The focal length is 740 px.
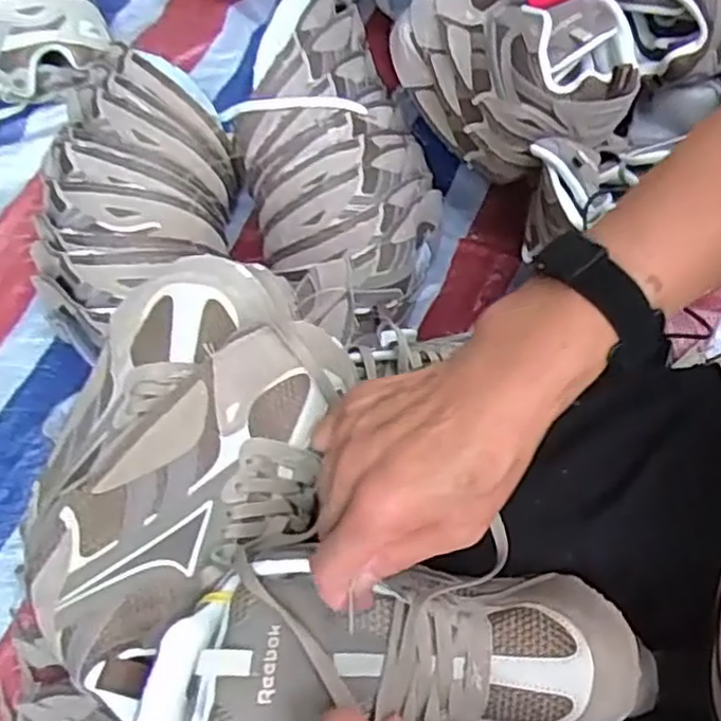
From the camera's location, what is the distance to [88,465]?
17.88 inches

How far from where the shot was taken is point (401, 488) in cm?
30.3

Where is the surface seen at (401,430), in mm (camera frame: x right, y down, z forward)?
(20, 30, 318)

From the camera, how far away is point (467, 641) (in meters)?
0.35

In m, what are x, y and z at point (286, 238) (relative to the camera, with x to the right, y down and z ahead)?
(-0.059, -0.110, 0.700)

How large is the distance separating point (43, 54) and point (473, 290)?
499mm

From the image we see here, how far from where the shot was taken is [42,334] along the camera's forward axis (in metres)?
0.83

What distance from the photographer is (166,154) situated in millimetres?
739

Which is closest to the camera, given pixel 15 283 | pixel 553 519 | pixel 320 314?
pixel 553 519

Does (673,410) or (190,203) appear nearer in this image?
(673,410)

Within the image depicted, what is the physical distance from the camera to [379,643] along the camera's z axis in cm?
35.6

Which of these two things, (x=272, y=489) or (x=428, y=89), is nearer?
(x=272, y=489)

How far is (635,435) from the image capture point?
0.39 metres

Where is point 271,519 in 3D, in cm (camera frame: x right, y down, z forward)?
(-4.6, 9.2, 44.2)

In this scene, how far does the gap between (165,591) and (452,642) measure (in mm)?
159

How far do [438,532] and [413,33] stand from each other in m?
0.57

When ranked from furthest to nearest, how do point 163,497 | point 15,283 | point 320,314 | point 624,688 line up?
point 15,283, point 320,314, point 163,497, point 624,688

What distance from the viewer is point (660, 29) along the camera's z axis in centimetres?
64.4

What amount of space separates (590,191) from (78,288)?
0.44 m

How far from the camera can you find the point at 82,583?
1.366ft

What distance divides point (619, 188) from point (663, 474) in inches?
12.03

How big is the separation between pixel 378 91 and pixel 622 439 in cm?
55.1

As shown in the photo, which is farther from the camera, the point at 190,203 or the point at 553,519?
the point at 190,203
